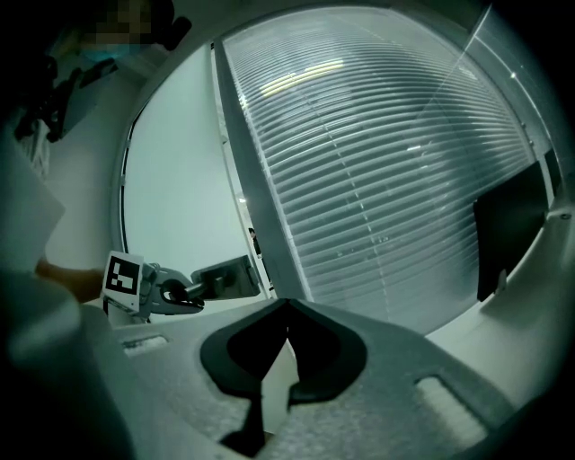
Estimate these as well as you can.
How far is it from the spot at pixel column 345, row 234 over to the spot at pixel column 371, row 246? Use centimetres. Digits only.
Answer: 5.4
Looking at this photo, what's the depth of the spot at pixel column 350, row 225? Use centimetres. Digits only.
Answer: 23.8
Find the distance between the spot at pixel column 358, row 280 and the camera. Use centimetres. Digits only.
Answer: 23.3
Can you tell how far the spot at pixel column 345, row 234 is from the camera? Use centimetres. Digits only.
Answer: 24.1
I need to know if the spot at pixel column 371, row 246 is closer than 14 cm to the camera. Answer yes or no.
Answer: No
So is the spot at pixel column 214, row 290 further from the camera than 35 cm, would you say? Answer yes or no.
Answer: No
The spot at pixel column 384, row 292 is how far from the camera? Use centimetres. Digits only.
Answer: 22.0
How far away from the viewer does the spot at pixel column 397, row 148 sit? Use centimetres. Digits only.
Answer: 20.9
